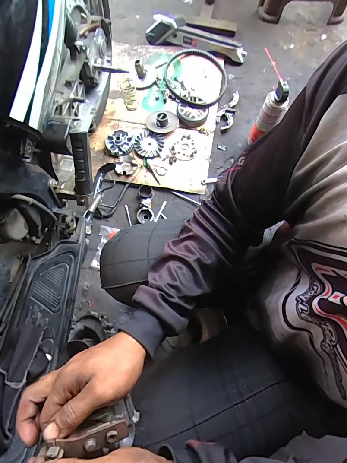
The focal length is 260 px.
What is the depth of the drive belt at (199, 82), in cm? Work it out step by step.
Opposite edges: (164, 78), (227, 78)
Real size ≈ 24.4 cm
Size in the image = 227 - 164 = 63 px
Distance from the camera = focal length * real size / size in the image = 260 * 24.4 / 63 = 100.7 cm
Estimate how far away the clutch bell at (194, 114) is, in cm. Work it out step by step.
Opposite edges: (176, 111), (207, 118)
Real size ≈ 11.7 cm
Size in the image = sqrt((207 - 176)^2 + (118 - 111)^2) = 32 px
Distance from the camera = focal length * real size / size in the image = 260 * 11.7 / 32 = 95.1 cm
